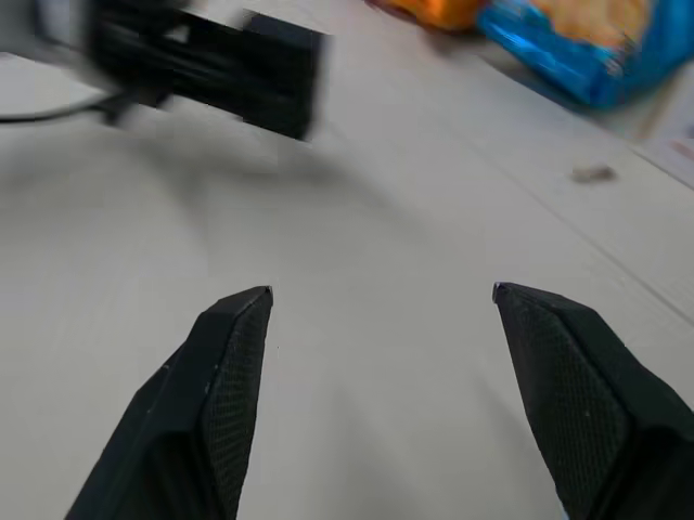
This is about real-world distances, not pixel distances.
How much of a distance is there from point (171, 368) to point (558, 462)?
67mm

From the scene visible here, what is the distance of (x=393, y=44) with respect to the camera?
16.94 inches

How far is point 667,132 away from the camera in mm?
272

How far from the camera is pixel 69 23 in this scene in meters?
0.204

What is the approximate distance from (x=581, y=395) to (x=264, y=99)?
0.659ft

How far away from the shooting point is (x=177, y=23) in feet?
0.685

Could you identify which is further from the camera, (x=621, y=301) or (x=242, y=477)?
(x=621, y=301)

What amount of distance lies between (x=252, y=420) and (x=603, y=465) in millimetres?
58

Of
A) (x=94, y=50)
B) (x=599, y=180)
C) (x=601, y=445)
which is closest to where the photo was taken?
(x=601, y=445)

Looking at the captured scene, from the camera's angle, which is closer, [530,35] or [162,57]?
[162,57]

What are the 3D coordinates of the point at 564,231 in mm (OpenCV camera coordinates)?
(137, -17, 263)

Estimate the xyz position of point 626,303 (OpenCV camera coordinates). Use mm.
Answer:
(152, 24, 228)

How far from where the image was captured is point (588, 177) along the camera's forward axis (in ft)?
0.988

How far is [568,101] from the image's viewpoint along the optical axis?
1.200 ft

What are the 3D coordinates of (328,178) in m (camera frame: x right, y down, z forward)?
(-0.009, -0.052, 0.279)

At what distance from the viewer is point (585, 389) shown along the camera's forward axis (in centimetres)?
6.6

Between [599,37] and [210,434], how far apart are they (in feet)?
1.203

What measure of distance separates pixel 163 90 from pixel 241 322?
0.195 metres

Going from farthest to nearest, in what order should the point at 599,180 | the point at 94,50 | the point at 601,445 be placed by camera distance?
the point at 599,180
the point at 94,50
the point at 601,445

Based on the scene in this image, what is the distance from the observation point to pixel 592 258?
0.817 feet

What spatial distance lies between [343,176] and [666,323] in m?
0.199

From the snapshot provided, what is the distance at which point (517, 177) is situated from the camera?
299mm

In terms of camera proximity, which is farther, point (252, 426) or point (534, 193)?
point (534, 193)
